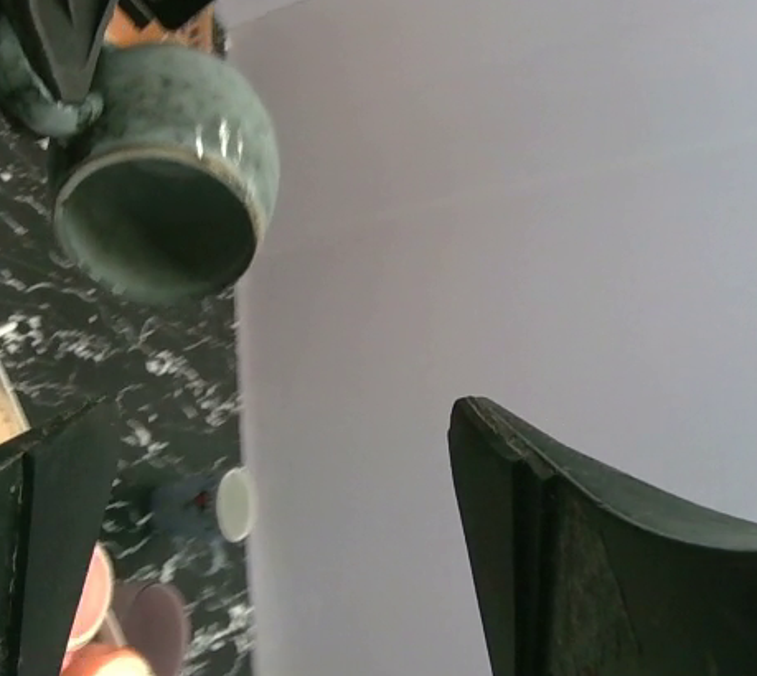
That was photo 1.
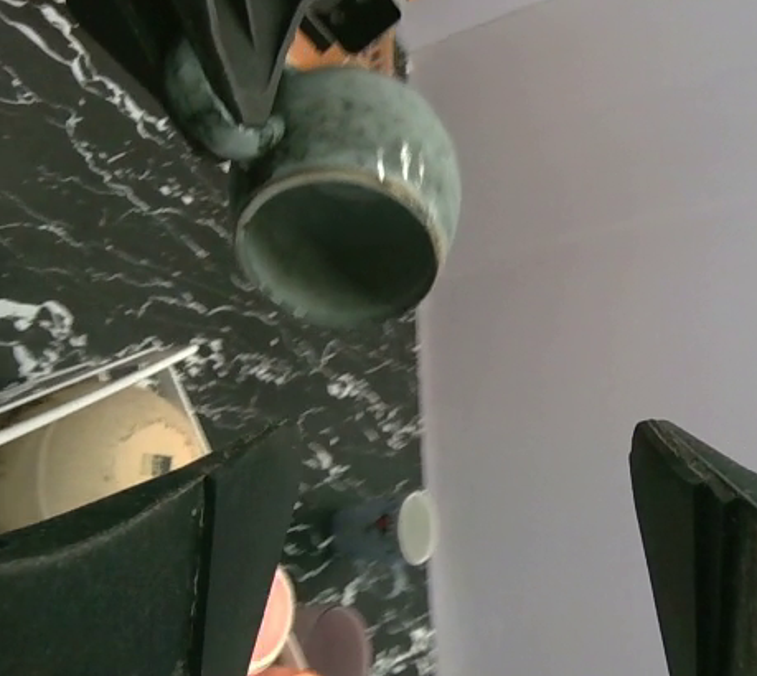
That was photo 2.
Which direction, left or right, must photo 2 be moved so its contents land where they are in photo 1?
left
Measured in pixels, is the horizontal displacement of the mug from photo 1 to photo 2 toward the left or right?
right
